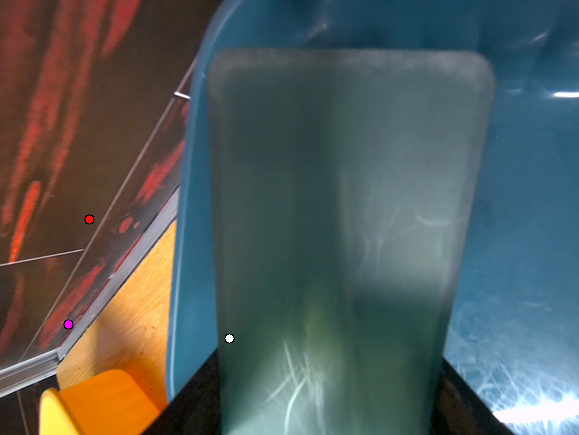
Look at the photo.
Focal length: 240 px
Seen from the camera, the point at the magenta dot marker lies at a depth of forty-six centimetres.
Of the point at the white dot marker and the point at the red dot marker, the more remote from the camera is the point at the red dot marker.
